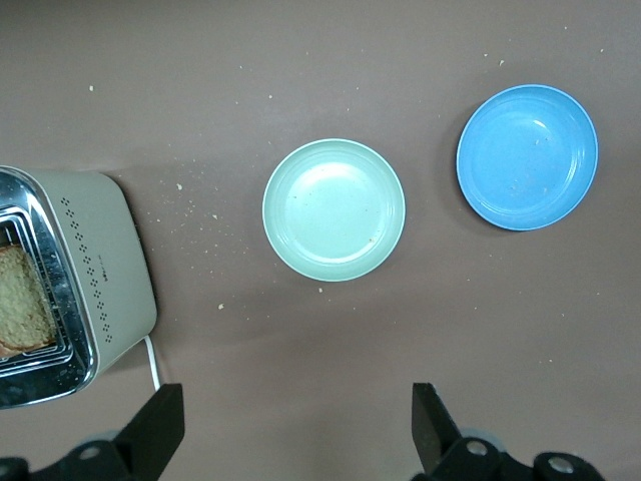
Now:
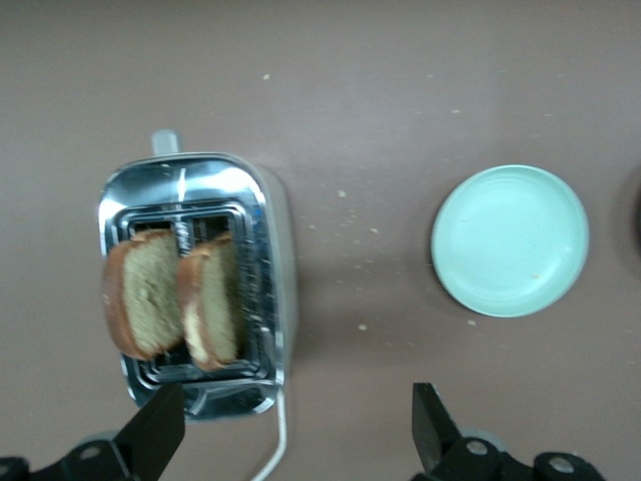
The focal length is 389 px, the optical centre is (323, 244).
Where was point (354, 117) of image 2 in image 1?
[178, 115]
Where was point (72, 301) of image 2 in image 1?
out of view
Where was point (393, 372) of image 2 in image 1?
[256, 344]
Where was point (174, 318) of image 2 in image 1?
out of view
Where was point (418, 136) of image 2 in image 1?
[239, 124]
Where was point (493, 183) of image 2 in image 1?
[313, 159]
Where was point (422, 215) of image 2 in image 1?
[256, 197]
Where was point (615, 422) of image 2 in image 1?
[469, 365]
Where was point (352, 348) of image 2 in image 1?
[215, 326]
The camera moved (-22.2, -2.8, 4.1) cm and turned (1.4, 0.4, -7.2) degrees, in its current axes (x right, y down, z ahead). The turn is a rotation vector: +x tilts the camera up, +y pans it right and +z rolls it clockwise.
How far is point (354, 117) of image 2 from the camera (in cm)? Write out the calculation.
In image 1: (178, 115)
Lens distortion: small
With the camera's turn undone = (178, 115) rotated by (-1.4, -0.4, 7.2) degrees = (193, 108)
Disparity in x = 193 - 354 = -161 px
Pixels from centre = 193 - 323 = -130 px
Depth = (focal length * move right - pixels from centre * move ahead) / disparity = (389 * (-22.2) - (-130) * 4.1) / (-161) = (-8635.8 - (-533)) / (-161) = -8102.8 / (-161) = 50.3 cm
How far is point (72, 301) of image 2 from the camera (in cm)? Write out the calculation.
In image 1: out of view, so can't triangulate
Depth by eye: about 53.2 cm
